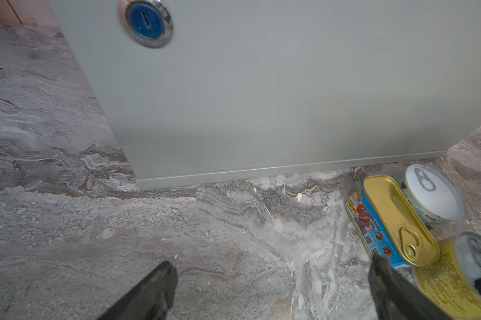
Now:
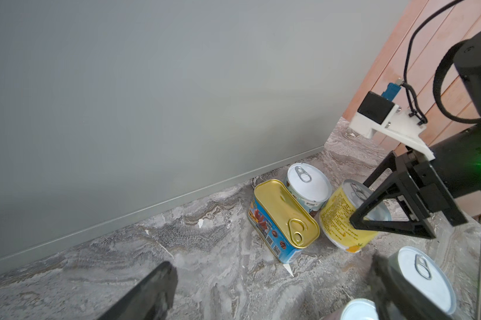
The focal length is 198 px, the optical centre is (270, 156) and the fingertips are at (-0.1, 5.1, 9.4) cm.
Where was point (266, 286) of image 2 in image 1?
[357, 285]
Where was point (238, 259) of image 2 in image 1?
[331, 246]
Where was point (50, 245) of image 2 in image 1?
[189, 177]
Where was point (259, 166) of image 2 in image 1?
[364, 157]
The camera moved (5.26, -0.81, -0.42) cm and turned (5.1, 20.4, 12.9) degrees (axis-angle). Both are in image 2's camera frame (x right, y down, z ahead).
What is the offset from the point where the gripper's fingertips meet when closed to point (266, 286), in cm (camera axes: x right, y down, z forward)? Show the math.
Match in image 1: (357, 285)
Lens distortion: small
With the camera's turn undone = (357, 285) rotated by (-5.1, -20.4, -12.9) degrees = (311, 281)
Disparity in x = 311 − 266 = 45 px
Pixels from centre = 311 − 270 = 41 px
Depth = (focal length × move right − pixels from centre × move ahead) ÷ disparity = (198 × 5.26 − 41 × (-0.42)) ÷ 45 = (1041.48 − (-17.22)) ÷ 45 = 1058.7 ÷ 45 = 23.5 cm
Right of the camera ≈ -0.6 cm
Down from the camera ≈ 14.4 cm
From the fingertips = (right, down, depth) − fingertips = (-0.6, 14.4, 23.5) − (-0.1, 5.1, 9.4) = (-0.5, 9.3, 14.1) cm
If I closed now, would that point be between the fingertips? no
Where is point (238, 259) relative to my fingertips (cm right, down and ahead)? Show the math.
Match in image 1: (331, 246)
Lens distortion: small
With the camera's turn undone = (331, 246) rotated by (-5.1, -20.4, -12.9) degrees = (280, 254)
Disparity in x = 280 − 238 = 42 px
Pixels from centre = 280 − 270 = 10 px
Depth = (focal length × move right − pixels from centre × move ahead) ÷ disparity = (198 × 5.26 − 10 × (-0.42)) ÷ 42 = (1041.48 − (-4.2)) ÷ 42 = 1045.68 ÷ 42 = 24.9 cm
Right of the camera ≈ -4.0 cm
Down from the camera ≈ 12.1 cm
From the fingertips = (right, down, depth) − fingertips = (-4.0, 12.1, 24.9) − (-0.1, 5.1, 9.4) = (-3.9, 7.0, 15.5) cm
If I closed now, would that point be between the fingertips? no
